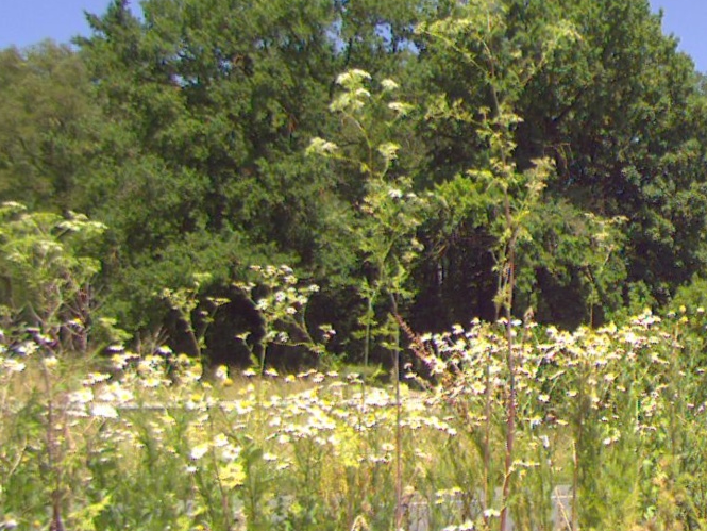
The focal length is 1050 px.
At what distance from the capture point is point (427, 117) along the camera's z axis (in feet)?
7.08

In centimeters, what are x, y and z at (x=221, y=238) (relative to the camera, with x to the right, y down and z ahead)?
(-485, -90, 4192)

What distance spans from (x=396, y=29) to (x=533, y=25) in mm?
260

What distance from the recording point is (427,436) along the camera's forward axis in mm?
2753

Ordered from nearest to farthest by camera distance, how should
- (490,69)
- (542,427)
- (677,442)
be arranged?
(490,69) < (542,427) < (677,442)

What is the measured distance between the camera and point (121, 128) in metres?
47.6

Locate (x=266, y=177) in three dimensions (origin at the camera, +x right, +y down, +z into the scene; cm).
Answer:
(-323, -327, 4295)

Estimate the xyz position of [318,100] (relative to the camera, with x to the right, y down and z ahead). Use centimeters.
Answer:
(-6, -30, 209)

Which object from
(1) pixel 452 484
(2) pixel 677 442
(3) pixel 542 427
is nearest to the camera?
(3) pixel 542 427

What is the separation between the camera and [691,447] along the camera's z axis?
11.5 ft

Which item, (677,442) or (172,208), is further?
(172,208)

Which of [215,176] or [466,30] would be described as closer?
[466,30]

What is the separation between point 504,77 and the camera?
6.64 ft

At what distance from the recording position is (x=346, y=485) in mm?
2670

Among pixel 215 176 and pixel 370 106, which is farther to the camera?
pixel 215 176

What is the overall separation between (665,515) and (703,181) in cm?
4717

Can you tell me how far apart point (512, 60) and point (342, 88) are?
388mm

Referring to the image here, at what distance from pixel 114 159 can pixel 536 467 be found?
146ft

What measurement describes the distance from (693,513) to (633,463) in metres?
0.30

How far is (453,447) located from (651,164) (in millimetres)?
49835

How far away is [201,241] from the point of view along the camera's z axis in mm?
43104

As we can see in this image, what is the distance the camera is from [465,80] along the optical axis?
2.02 m

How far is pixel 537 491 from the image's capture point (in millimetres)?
2765
